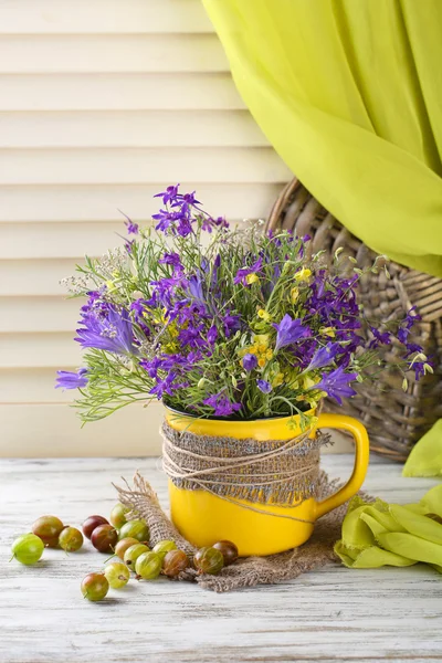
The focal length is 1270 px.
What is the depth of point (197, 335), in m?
0.667
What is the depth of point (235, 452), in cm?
69.2
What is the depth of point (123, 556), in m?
0.712
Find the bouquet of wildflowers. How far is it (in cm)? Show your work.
Pixel: (223, 322)
Edge pixels: (81, 308), (419, 348)
Apparent size = sqrt((419 - 81)**2 + (348 - 308)**2) = 340 px
Real size ~ 18.5 cm
Distance = focal length * real size / apparent size = 1270 * 18.5 / 340 = 69.1 cm
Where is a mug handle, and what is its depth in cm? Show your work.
Pixel: (358, 460)
Edge pixels: (339, 505), (351, 417)
Apparent size = sqrt((351 - 339)**2 + (505 - 417)**2) = 89 px
Real size ~ 5.2 cm
Distance = focal length * real size / apparent size = 1270 * 5.2 / 89 = 74.2 cm
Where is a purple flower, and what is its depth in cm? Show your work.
Pixel: (107, 332)
Edge pixels: (77, 329), (133, 336)
Apparent size = sqrt((133 - 77)**2 + (336 - 329)**2) = 56 px
Real size ~ 3.0 cm
Distance = focal length * real size / apparent size = 1270 * 3.0 / 56 = 68.0 cm
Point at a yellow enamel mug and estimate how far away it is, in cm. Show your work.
Pixel: (250, 523)
Edge pixels: (172, 518), (367, 454)
Apparent size = sqrt((367 - 172)**2 + (518 - 454)**2) = 205 px
Real size ~ 11.5 cm
Distance = focal length * real size / apparent size = 1270 * 11.5 / 205 = 71.2 cm
